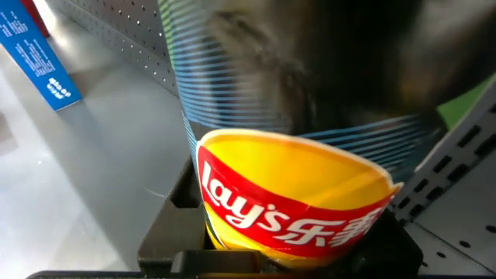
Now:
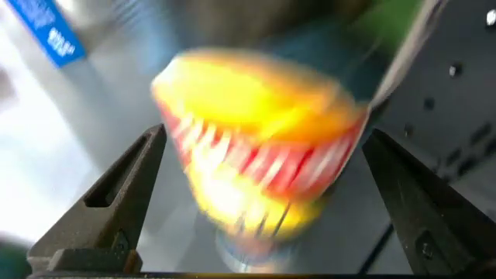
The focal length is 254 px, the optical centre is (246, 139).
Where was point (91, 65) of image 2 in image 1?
[86, 107]
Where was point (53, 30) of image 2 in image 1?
[52, 80]
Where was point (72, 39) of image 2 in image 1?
[69, 86]
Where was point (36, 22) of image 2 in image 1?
[36, 72]
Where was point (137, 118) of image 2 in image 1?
[127, 160]
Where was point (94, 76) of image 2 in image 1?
[88, 119]
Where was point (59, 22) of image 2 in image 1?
[58, 72]
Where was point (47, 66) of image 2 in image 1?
[44, 109]
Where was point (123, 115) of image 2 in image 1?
[114, 156]
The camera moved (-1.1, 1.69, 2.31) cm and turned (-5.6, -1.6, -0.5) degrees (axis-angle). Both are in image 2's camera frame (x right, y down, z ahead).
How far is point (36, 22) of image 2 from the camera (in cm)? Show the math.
Same point in image 1: (36, 72)
Lens distortion: small
Without the rotation = (36, 72) rotated by (5.6, 1.6, 0.5) degrees = (42, 45)
Shift in y = 45 - 22 = 23 px
Pixels from centre = 45 - 139 = -94 px
Depth = (focal length * move down - pixels from centre * move ahead) / shift = (254 * 1.69 - (-94) * 2.31) / 23 = (429.26 - (-217.14)) / 23 = 646.4 / 23 = 28.1 cm
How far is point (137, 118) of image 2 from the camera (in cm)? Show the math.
Same point in image 1: (127, 160)
Lens distortion: small
Without the rotation = (127, 160) rotated by (5.6, 1.6, 0.5) degrees = (136, 134)
Shift in y = 134 - 118 = 16 px
Pixels from centre = 134 - 139 = -5 px
Depth = (focal length * move down - pixels from centre * move ahead) / shift = (254 * 1.69 - (-5) * 2.31) / 16 = (429.26 - (-11.55)) / 16 = 440.81 / 16 = 27.6 cm
